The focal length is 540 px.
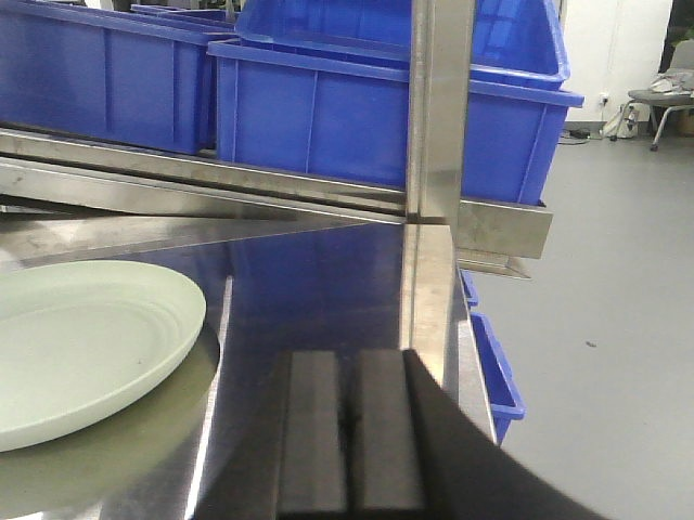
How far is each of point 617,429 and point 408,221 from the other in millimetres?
940

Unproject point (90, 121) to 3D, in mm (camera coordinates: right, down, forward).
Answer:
(-366, -172, 775)

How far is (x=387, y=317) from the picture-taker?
438 millimetres

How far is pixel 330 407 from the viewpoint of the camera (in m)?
0.093

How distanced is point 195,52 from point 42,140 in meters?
0.224

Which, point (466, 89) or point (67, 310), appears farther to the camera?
point (466, 89)

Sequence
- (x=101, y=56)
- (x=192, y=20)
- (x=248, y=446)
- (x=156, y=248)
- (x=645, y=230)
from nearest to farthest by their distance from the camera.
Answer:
(x=248, y=446)
(x=156, y=248)
(x=101, y=56)
(x=192, y=20)
(x=645, y=230)

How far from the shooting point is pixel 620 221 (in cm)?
246.2

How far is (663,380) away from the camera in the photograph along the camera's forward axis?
140.7cm

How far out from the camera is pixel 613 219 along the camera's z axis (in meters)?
2.495

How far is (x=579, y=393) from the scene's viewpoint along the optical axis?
4.506 feet

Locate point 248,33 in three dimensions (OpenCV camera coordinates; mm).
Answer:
(-118, -253, 654)

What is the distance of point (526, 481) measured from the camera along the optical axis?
0.231 ft

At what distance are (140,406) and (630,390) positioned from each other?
1368 mm

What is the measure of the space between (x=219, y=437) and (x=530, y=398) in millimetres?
1218

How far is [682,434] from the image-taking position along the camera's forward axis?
4.020 ft

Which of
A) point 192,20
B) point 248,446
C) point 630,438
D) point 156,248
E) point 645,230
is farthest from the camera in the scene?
point 645,230

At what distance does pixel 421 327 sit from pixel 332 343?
0.073 metres

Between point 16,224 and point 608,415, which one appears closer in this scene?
point 16,224

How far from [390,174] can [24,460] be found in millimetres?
502

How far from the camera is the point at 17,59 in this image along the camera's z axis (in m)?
0.750

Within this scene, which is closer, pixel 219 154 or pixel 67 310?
pixel 67 310

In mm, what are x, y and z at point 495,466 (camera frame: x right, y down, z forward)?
(20, 31, 74)
